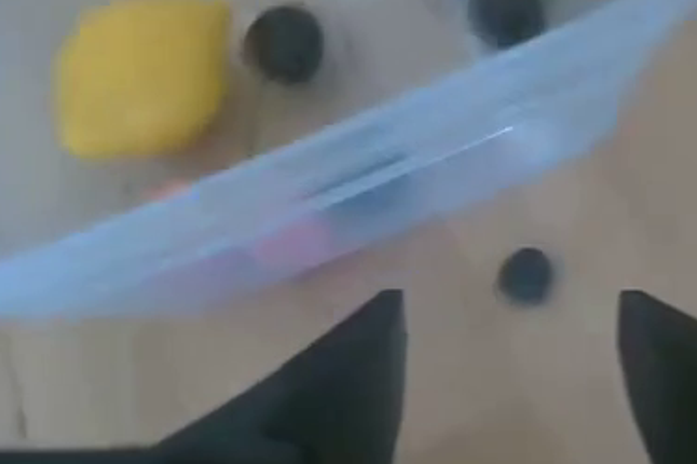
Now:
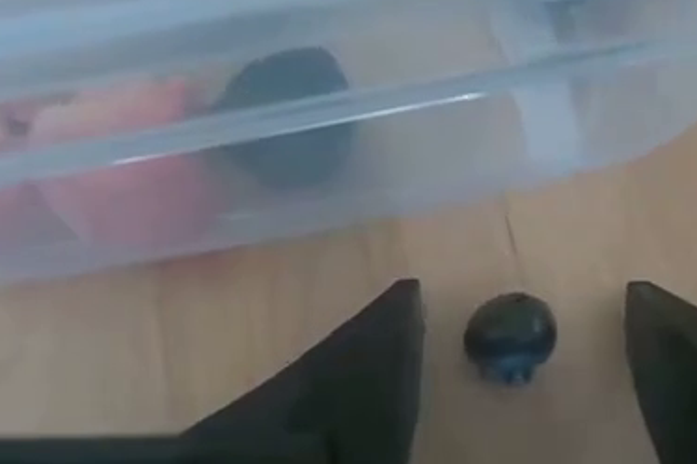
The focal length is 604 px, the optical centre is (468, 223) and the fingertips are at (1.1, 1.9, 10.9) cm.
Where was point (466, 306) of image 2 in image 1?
[496, 264]
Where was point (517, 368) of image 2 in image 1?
[532, 295]
